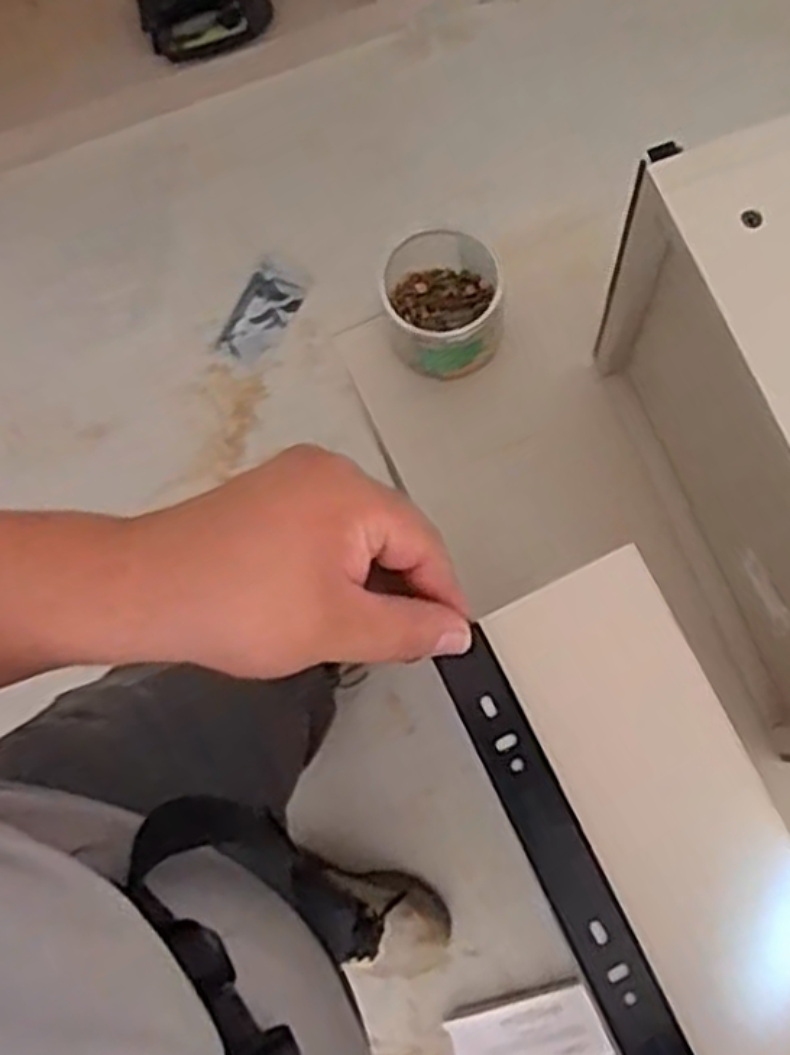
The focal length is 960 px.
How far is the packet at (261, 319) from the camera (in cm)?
148.0
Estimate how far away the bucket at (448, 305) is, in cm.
78.0
